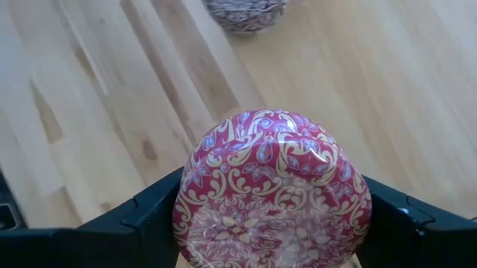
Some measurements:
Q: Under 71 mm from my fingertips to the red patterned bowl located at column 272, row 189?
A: yes
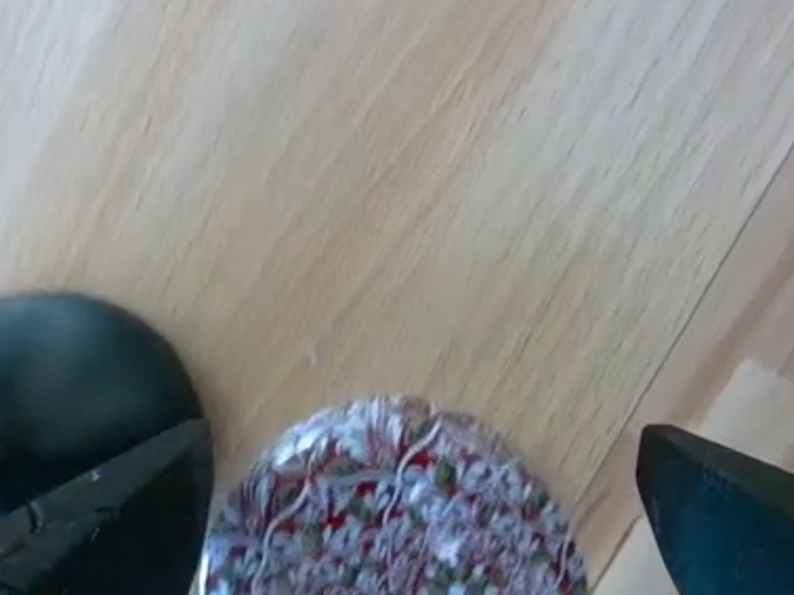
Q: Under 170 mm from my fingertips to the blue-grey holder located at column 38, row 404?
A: yes
